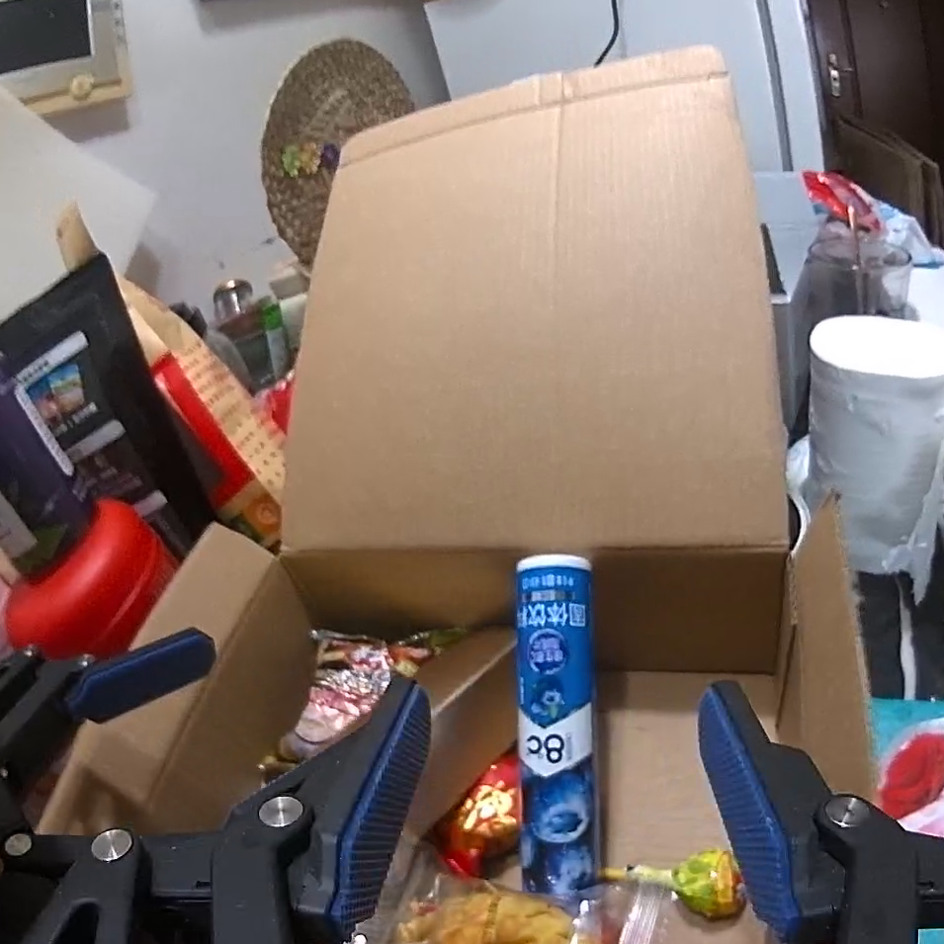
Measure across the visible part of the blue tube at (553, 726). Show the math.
True span ~ 2.6 cm
Endpoints: (517, 727), (594, 725)
Apparent span = sqrt((594 - 517)**2 + (727 - 725)**2) = 77 px
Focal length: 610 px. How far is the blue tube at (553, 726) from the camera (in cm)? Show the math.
Distance = focal length * true span / apparent span = 610 * 2.6 / 77 = 20.6 cm
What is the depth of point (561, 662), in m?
0.206
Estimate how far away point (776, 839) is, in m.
0.072
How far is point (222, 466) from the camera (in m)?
0.283
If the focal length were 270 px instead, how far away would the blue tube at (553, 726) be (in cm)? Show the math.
Distance = focal length * true span / apparent span = 270 * 2.6 / 77 = 9.1 cm
